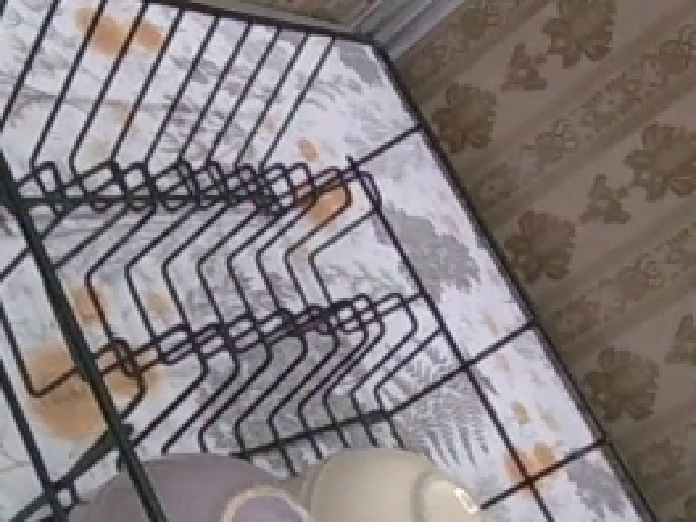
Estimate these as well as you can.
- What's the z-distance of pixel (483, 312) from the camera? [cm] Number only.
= 81.4
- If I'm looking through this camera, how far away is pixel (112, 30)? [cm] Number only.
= 65.7
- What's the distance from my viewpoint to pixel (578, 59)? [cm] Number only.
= 89.0
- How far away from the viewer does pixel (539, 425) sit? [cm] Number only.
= 77.9
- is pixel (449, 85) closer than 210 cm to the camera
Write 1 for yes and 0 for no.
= 1
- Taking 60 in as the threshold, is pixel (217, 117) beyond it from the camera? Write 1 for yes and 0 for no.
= 0
